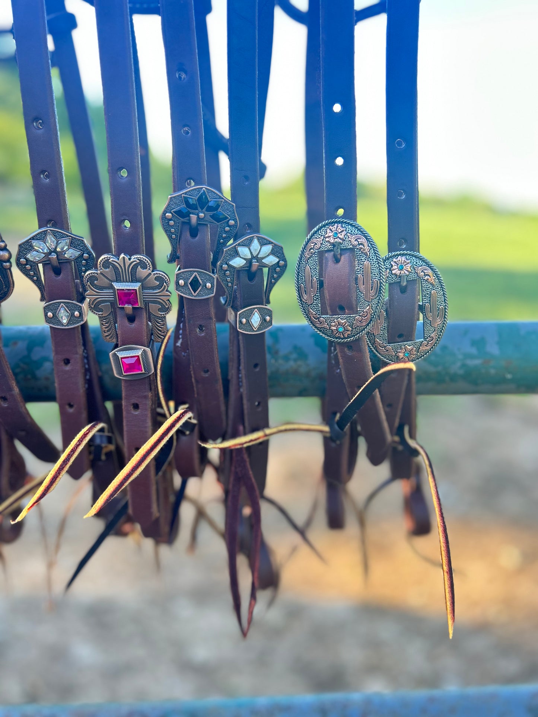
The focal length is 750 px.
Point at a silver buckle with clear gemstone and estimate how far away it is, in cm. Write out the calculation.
Location: (52, 255)
Edge pixels: (15, 259), (90, 249)
Span in the image = sqrt((90 - 15)^2 + (259 - 249)^2) = 76 px
True span ≈ 4.0 cm
Distance from the camera = focal length * true span / span in the image = 750 * 4.0 / 76 = 39.5 cm
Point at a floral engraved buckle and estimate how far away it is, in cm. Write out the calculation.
Location: (363, 279)
Edge pixels: (338, 221), (341, 341)
Span in the image = sqrt((341 - 338)^2 + (341 - 221)^2) = 120 px
True span ≈ 6.4 cm
Distance from the camera = focal length * true span / span in the image = 750 * 6.4 / 120 = 40.0 cm
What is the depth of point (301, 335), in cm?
44.5
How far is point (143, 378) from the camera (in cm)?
41.2
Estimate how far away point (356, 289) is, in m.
0.399
